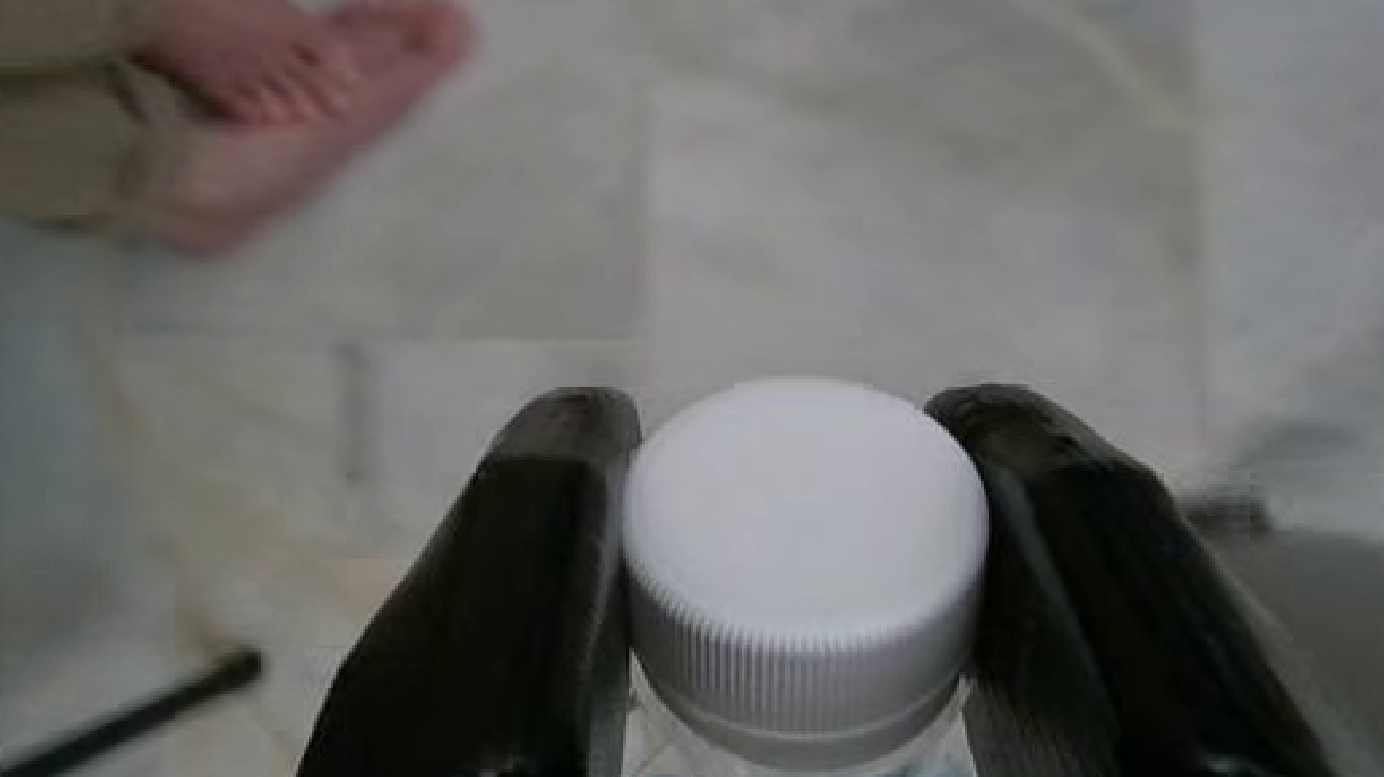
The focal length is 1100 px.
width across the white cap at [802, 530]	2.4 cm.
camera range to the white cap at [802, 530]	7.8 cm.
